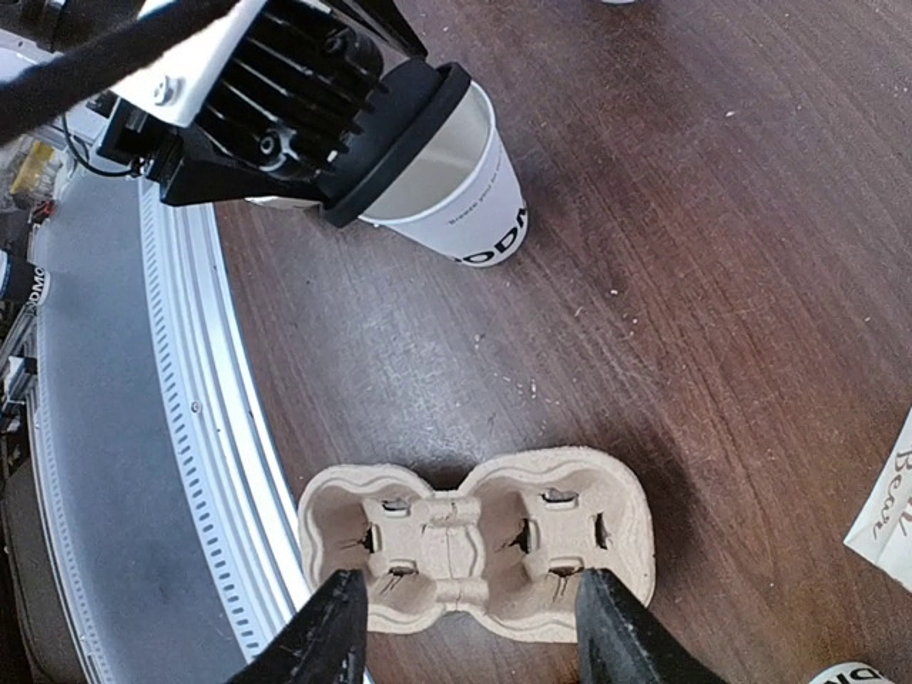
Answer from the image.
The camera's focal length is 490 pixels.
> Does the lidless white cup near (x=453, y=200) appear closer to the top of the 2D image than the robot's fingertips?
yes
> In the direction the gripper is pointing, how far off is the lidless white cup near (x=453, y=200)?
15.5 cm
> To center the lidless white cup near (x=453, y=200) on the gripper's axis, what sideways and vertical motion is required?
left: 0.6 cm and up: 5.9 cm
